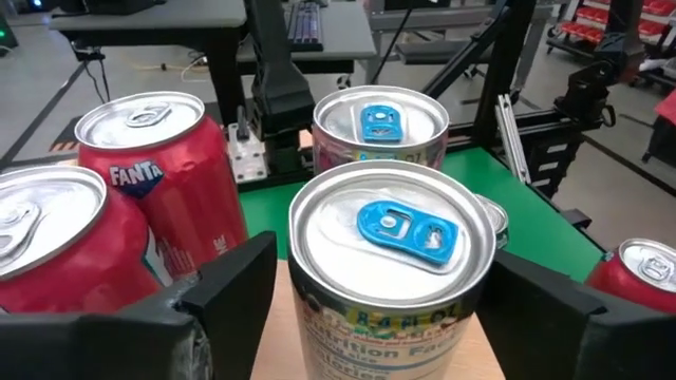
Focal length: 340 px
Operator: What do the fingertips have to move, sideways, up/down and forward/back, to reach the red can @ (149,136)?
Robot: 9.3 centimetres to the left; 2.8 centimetres up; 4.9 centimetres forward
